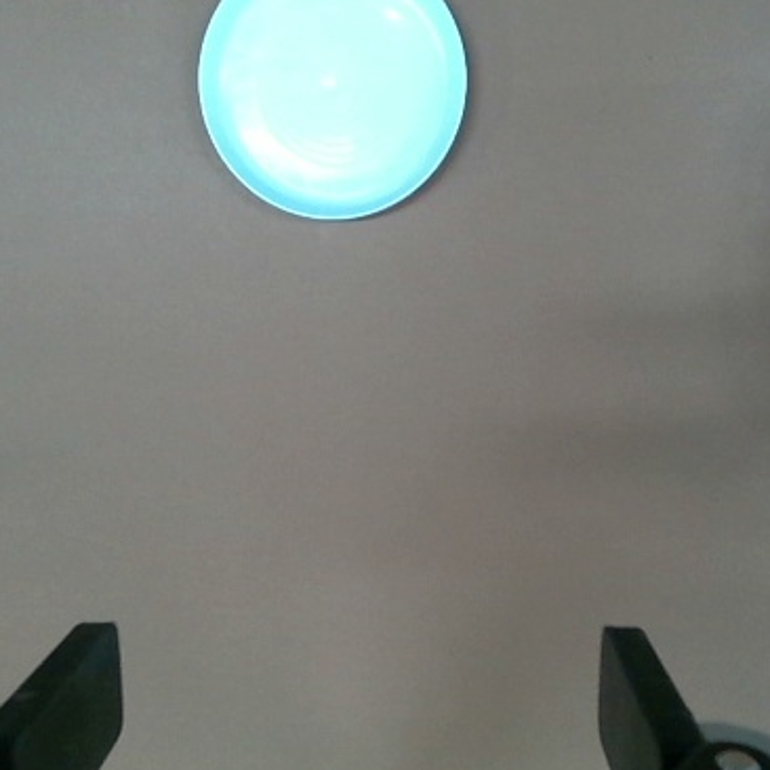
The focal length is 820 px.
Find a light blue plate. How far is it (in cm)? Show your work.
Position in the image: (331, 62)
Edge pixels: (198, 78), (465, 78)
Size in pixels = 465 - 198 = 267 px
Actual size ~ 18.4 cm
Depth = focal length * actual size / size in pixels = 820 * 18.4 / 267 = 56.5 cm
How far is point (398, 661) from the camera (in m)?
0.645
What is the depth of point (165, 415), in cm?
61.9
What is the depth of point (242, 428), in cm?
61.8
